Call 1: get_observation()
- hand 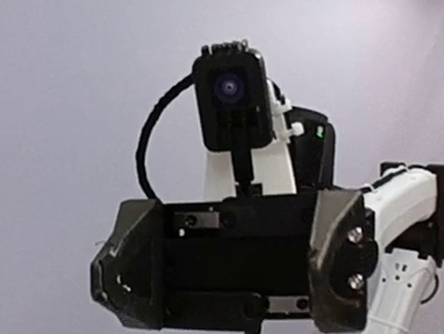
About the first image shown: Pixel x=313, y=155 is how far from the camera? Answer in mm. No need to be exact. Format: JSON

{"value_mm": 305}

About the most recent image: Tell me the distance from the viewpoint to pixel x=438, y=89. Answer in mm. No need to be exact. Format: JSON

{"value_mm": 693}

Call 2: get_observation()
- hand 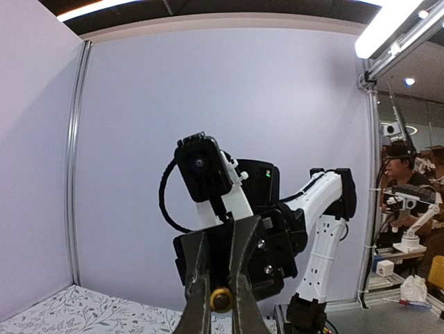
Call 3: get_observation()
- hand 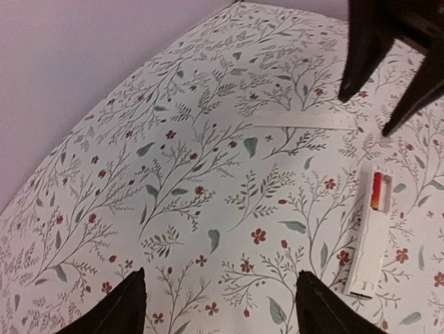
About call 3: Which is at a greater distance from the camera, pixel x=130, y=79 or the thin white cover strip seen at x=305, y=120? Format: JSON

{"value": "pixel x=130, y=79"}

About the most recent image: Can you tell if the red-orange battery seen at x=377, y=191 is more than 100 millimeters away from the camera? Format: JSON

{"value": true}

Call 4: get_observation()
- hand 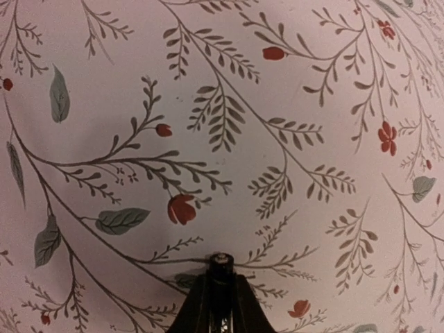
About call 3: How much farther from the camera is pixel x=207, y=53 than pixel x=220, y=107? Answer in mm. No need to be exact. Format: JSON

{"value_mm": 98}

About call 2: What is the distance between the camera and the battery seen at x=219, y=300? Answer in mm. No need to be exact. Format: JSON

{"value_mm": 84}

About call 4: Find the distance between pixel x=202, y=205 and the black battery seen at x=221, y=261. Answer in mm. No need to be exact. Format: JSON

{"value_mm": 25}

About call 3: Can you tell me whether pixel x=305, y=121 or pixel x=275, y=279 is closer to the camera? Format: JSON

{"value": "pixel x=275, y=279"}

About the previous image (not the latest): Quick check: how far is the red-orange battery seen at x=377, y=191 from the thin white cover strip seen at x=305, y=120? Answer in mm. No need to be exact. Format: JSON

{"value_mm": 142}

